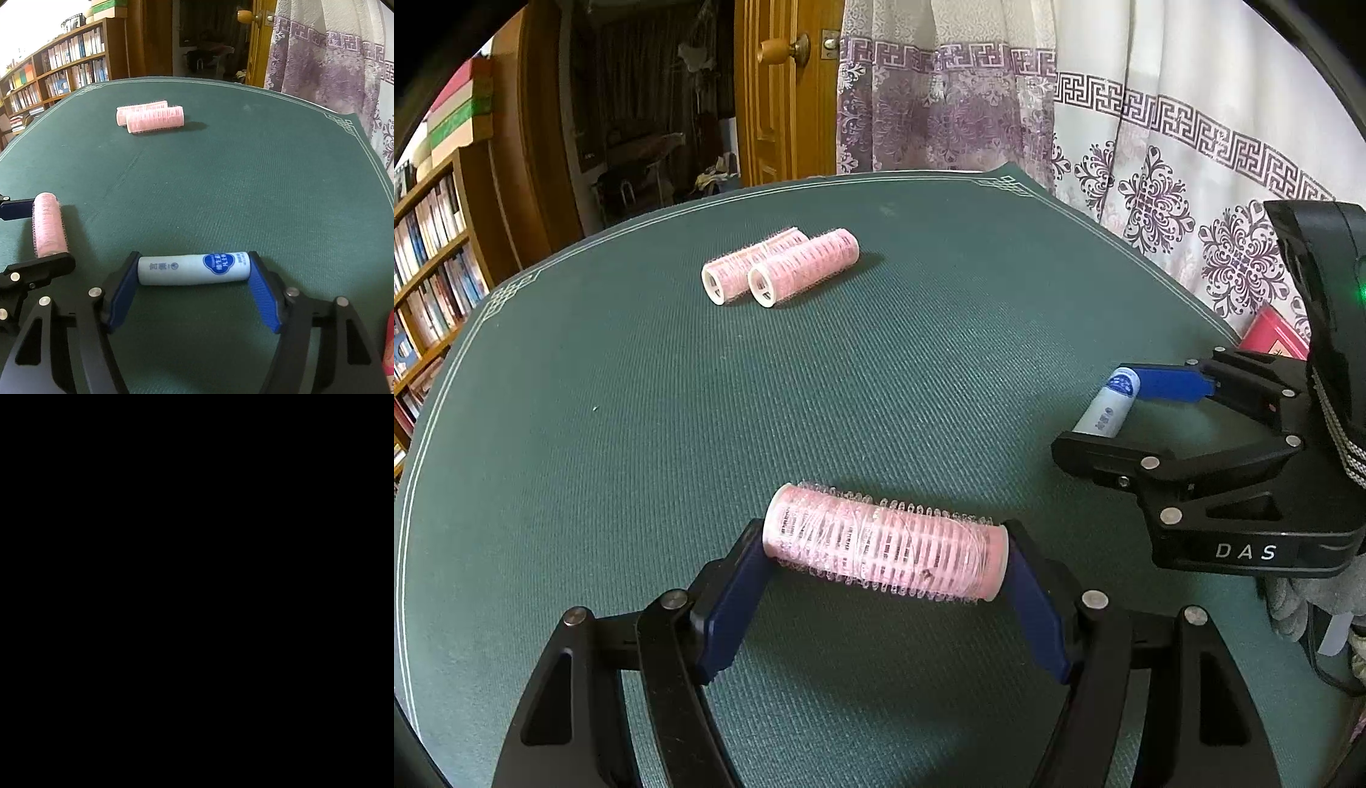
How far from the camera would you say the pink bristly hair roller at (887, 555) is? Roughly is fine. Use a full sentence.
Answer: Looking through the camera, the pink bristly hair roller at (887, 555) is about 10 cm away.
What's the range from the camera to the spot at (600, 202)? Roughly is fine. Use a full sentence.
Answer: Seen from the camera, the spot at (600, 202) lies at a depth of 177 cm.
Could you check which is nearer to the camera, the spot at (868, 169) or the spot at (598, 631)? Use a full sentence.
Answer: Of the spot at (868, 169) and the spot at (598, 631), the lower depth value goes to the spot at (598, 631).
Give the depth of the green mat at (881, 375) relative to the camera. Roughly is fine. Use a full sentence.
Answer: In camera coordinates, the green mat at (881, 375) has a depth of 18 cm.
what is distance of the spot at (977, 242) to the camera
Roughly is fine. Use a full sentence.
Answer: The spot at (977, 242) appears at a camera distance of 28 cm.
